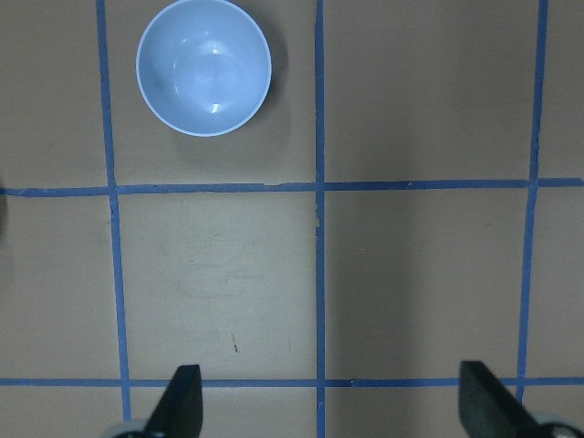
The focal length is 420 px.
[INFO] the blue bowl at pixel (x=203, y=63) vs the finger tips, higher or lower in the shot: higher
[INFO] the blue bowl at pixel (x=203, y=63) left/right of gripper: left
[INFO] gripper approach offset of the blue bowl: 32.7 cm
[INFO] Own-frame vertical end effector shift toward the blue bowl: up
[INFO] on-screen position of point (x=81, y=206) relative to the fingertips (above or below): above
